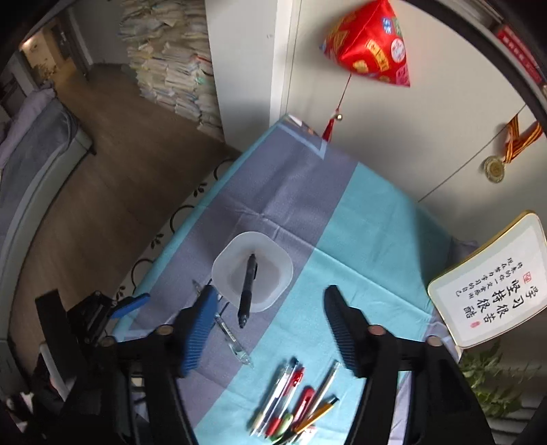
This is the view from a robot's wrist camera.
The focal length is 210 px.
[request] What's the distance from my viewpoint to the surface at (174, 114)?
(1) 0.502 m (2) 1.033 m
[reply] (2)
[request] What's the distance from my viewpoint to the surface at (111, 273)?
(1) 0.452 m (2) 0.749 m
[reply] (2)
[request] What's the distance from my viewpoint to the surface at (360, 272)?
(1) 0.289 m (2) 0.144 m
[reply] (1)
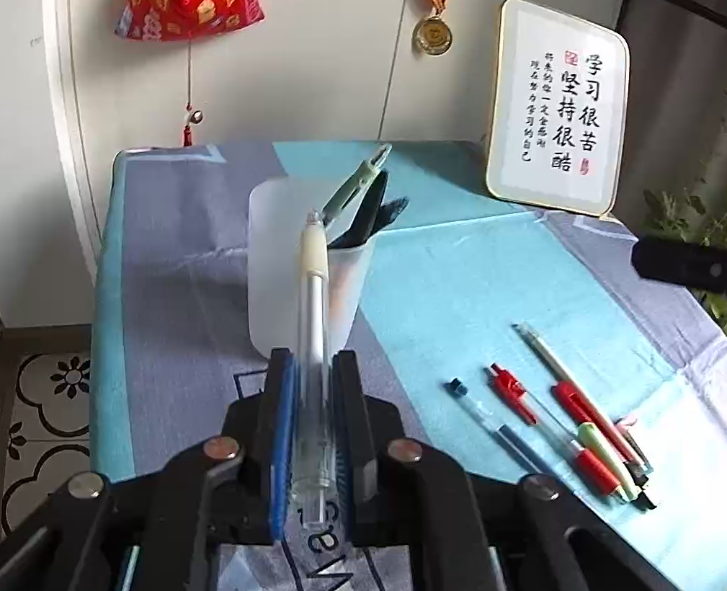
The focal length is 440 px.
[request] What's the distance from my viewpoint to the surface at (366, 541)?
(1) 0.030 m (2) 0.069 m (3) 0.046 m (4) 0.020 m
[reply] (2)
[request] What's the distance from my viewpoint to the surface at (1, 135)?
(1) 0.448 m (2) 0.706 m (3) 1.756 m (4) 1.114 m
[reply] (1)
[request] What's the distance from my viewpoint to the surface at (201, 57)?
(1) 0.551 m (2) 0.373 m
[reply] (1)
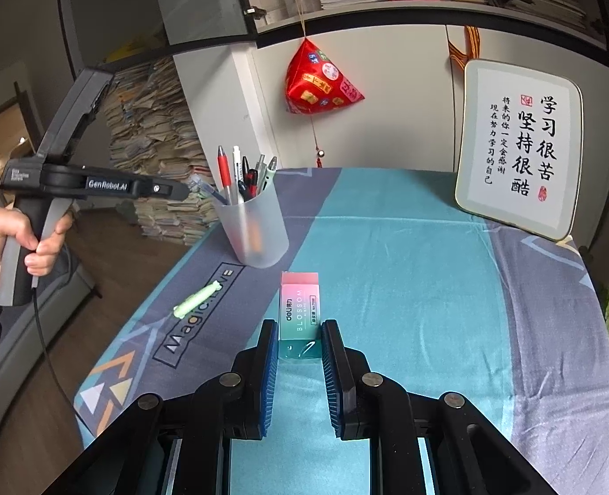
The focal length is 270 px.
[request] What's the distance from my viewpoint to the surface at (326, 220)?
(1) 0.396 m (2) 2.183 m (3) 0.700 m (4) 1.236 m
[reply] (1)
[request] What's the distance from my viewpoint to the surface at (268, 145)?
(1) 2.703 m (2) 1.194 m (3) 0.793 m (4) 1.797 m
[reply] (3)
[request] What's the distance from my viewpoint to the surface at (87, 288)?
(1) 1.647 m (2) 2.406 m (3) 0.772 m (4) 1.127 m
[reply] (4)
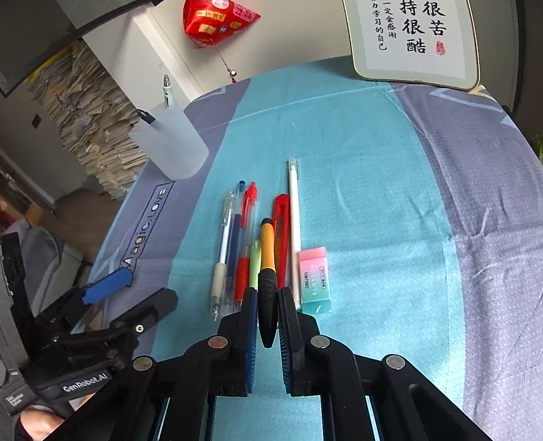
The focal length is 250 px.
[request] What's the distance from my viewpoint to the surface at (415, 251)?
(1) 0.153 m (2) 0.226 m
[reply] (1)
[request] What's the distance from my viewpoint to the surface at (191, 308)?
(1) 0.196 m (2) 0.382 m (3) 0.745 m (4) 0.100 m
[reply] (1)
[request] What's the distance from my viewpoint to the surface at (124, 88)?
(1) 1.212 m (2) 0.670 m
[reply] (2)
